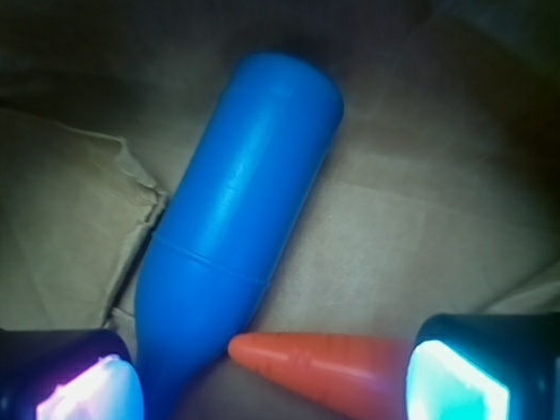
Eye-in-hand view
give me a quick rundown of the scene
A blue bottle and an orange toy-like carrot are lying on creased brown paper or cardboard. Two dark gripper fingers with lit tips come in at the bottom corners, and the right one covers part of the carrot. The lighting is dim towards the top.
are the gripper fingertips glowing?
Yes, both are lit up.
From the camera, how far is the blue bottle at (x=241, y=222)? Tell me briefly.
84 millimeters or so.
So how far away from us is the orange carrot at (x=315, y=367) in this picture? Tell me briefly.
81 millimeters, roughly.
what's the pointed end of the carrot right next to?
It's right next to the blue bottle.
